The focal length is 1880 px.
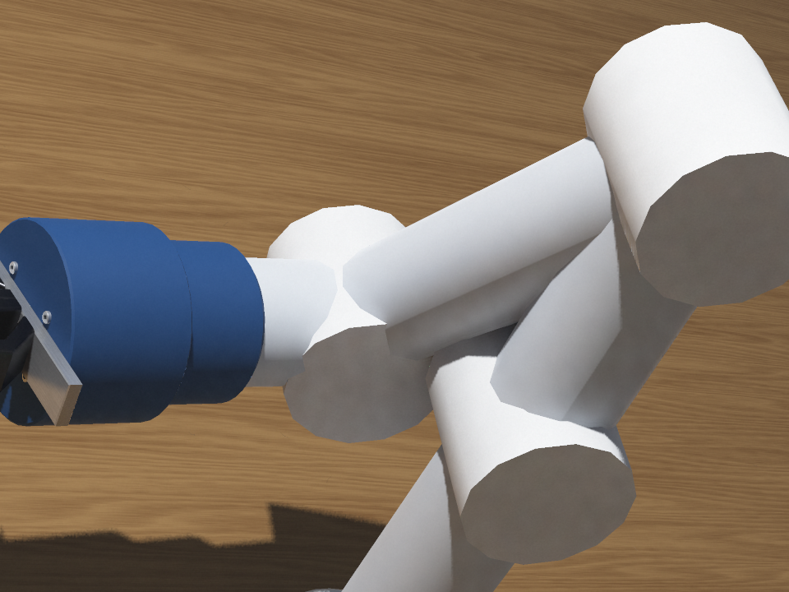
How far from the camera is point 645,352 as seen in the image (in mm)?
725

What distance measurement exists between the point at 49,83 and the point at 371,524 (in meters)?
0.36

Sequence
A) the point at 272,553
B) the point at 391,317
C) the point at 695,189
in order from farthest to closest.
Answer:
the point at 272,553 → the point at 391,317 → the point at 695,189

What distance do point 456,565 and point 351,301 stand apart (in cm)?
12.1

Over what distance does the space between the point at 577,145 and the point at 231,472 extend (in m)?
0.34

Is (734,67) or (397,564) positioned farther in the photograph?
(397,564)

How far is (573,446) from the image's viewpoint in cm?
73.5

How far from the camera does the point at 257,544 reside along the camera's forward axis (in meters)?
0.95

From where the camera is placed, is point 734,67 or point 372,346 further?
point 372,346

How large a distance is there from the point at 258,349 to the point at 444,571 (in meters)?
0.13

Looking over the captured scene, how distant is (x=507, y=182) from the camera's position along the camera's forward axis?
0.75 m

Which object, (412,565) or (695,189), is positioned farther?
(412,565)

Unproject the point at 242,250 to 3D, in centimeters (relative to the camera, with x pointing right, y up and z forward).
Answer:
(-9.2, 2.8, 113.1)

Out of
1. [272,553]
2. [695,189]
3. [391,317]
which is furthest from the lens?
[272,553]

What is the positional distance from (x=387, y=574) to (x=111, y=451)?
20.2 cm

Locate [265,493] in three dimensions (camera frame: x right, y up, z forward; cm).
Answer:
(-6.8, -10.4, 98.4)

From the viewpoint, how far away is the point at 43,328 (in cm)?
72.3

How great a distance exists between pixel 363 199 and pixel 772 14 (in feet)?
2.31

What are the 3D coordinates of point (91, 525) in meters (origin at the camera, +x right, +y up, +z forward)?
(-0.147, -0.112, 0.912)

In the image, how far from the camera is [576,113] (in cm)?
145.8

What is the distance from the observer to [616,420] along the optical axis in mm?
759

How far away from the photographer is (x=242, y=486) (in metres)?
0.98

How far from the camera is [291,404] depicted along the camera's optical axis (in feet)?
2.67
